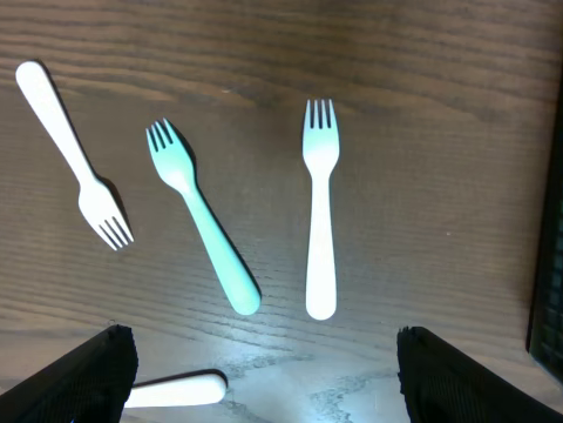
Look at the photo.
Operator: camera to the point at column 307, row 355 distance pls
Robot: 28.7 cm
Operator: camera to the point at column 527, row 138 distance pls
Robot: 28.1 cm
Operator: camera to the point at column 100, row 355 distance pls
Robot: 8.1 cm
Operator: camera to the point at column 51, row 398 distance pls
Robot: 6.3 cm
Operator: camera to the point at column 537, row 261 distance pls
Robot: 28.3 cm
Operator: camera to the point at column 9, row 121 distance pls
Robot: 28.6 cm
